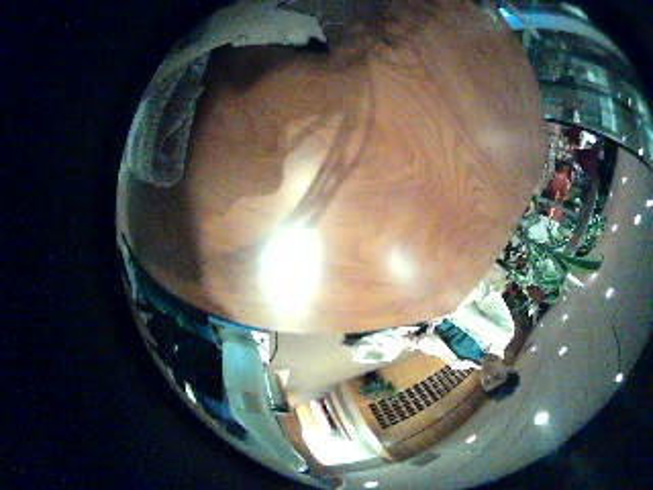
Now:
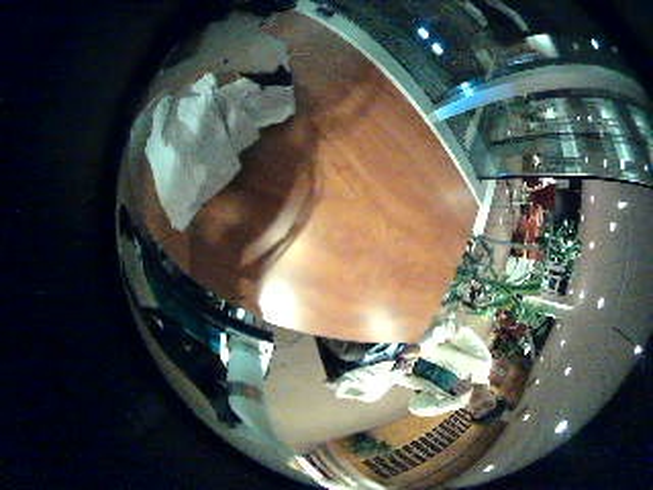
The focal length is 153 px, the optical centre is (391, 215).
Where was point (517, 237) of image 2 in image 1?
[547, 193]
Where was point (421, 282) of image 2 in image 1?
[481, 245]
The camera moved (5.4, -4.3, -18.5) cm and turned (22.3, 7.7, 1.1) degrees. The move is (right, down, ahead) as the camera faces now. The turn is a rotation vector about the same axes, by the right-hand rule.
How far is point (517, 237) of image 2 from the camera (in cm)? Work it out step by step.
Match in image 1: (547, 193)
Lens distortion: too large to triangulate
Depth ~ 347.0 cm
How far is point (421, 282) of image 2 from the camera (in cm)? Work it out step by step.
Match in image 1: (481, 245)
Lens distortion: too large to triangulate
Depth ~ 43.8 cm
